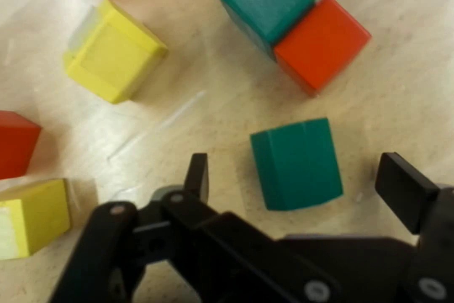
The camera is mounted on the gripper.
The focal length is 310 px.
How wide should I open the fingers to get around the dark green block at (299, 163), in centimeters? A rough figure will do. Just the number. 4
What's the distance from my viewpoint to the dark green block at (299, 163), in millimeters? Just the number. 151
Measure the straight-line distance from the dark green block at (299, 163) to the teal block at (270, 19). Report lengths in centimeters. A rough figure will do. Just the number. 7
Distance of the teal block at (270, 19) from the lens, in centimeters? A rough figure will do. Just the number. 13
